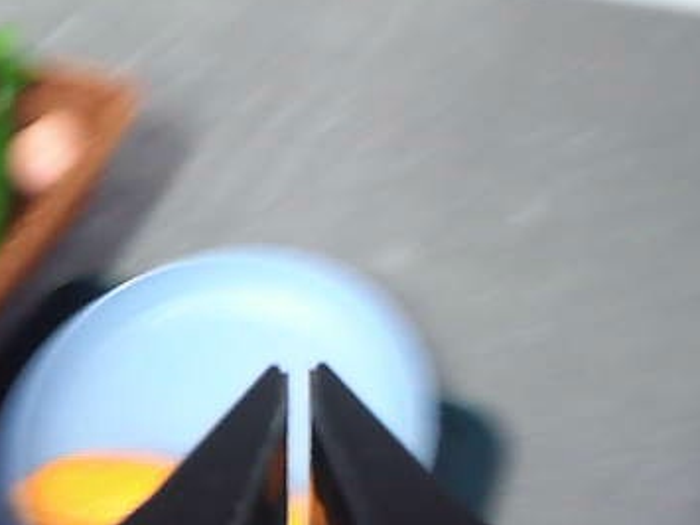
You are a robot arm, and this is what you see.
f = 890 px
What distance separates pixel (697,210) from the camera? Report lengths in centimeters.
56.2 cm

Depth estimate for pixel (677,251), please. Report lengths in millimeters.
538 mm

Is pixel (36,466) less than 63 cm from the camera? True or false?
true

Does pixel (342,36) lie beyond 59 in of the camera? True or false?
false

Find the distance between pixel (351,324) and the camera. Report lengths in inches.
18.6 in

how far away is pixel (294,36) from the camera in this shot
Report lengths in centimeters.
69.8 cm

